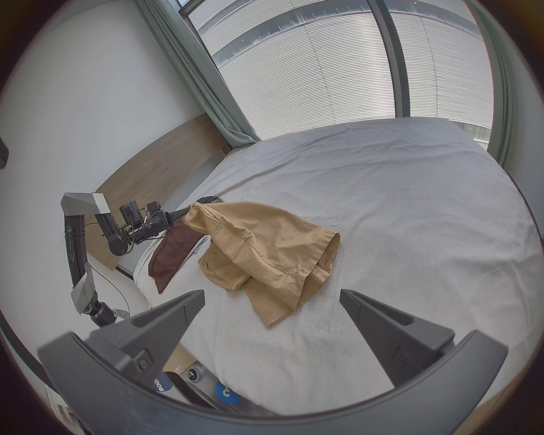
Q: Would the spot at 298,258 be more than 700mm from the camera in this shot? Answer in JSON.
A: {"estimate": false}
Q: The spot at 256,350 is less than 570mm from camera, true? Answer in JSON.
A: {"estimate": true}
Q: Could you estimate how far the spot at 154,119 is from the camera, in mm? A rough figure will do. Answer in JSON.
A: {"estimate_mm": 827}
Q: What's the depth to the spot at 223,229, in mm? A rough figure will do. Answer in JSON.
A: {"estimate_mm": 402}
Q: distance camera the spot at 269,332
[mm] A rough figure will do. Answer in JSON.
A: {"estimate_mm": 266}
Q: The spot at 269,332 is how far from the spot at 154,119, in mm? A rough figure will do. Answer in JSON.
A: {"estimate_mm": 1483}
